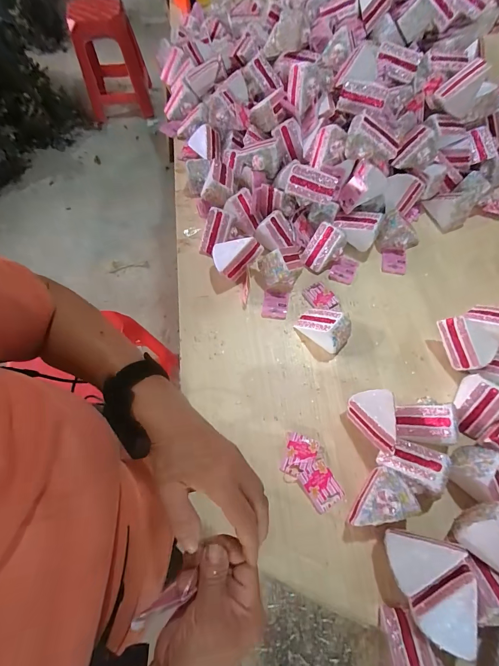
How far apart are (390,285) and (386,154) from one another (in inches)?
9.54

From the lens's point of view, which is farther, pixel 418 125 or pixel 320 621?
pixel 418 125

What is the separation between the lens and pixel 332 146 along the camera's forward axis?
2.066 ft

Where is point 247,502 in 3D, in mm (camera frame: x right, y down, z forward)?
(-2, 143, 269)

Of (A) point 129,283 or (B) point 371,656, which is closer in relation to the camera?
(B) point 371,656

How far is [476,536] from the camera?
40.9cm

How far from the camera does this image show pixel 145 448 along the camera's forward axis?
1.134ft

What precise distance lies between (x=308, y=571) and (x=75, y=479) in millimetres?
370

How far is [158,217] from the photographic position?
170.9cm

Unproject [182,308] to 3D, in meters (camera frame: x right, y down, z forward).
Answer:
(-0.132, -0.048, 0.625)

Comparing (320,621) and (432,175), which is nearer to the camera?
(320,621)

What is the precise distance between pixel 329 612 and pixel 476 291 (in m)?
0.614

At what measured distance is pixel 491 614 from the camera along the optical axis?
36.7cm

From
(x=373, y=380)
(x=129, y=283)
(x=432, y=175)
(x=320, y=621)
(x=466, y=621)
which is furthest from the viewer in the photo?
(x=129, y=283)

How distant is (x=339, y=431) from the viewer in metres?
0.522

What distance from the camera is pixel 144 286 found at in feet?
5.167

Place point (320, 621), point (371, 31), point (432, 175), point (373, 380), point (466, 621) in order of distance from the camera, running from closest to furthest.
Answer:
point (466, 621) < point (320, 621) < point (373, 380) < point (432, 175) < point (371, 31)

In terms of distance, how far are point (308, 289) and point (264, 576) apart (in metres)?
0.471

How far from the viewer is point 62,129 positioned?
2245 millimetres

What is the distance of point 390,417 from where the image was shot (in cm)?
44.8

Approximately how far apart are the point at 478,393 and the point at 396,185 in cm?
43.8

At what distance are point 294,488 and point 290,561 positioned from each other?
0.092 metres

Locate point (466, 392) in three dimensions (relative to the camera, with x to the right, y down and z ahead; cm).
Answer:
(34.2, 9.5, 50.3)
